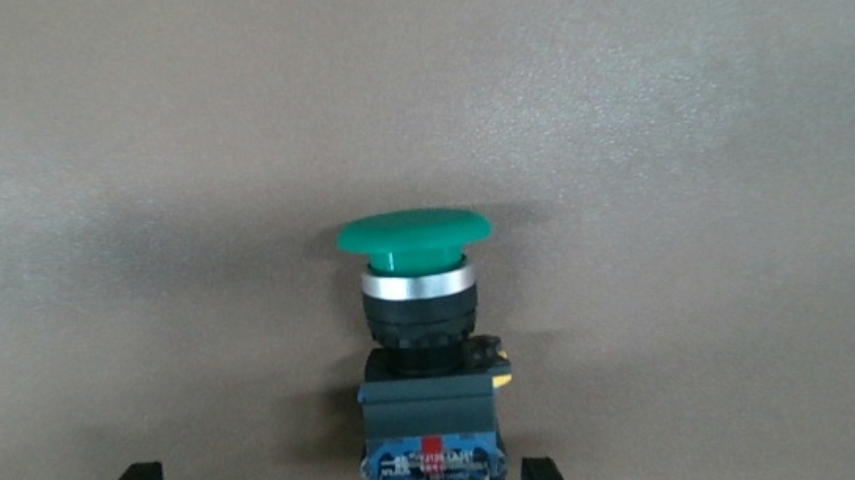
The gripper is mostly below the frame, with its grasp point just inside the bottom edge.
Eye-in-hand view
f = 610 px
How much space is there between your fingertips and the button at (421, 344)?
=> about 0.044 m
